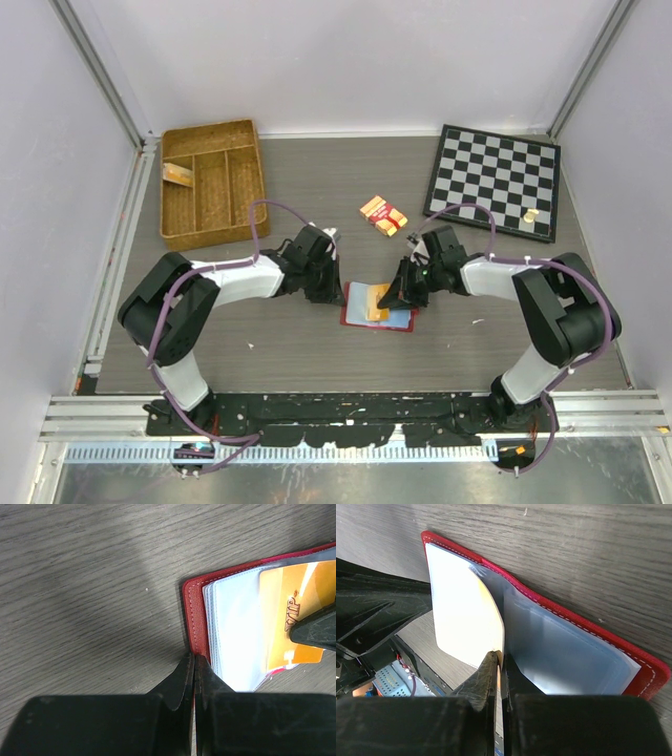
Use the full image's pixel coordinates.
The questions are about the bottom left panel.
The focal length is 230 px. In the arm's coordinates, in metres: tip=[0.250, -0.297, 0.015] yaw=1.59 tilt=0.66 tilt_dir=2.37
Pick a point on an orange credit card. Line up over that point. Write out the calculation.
Orange credit card: at (295, 609)
Spot straight below the gripper: (190, 656)
Offset right in the picture: about 0.079 m
Offset up in the picture: about 0.024 m
Picture right, in the arm's axes = (cos(yaw), sin(yaw)) = (cos(1.59), sin(1.59)) = (-0.019, 1.000)
Picture up, in the arm's axes = (-sin(yaw), cos(yaw)) = (-1.000, -0.019)
Move = offset right * picture right + offset up * picture up = 0.079 * (-0.019, 1.000) + 0.024 * (-1.000, -0.019) = (-0.026, 0.079) m
New position = tip + move = (0.250, -0.297) + (-0.026, 0.079) = (0.224, -0.218) m
Distance to move = sqrt((-0.026)^2 + 0.079^2) = 0.083 m
Lined up before the move (within 0.02 m)? 0.083 >= 0.02, so no
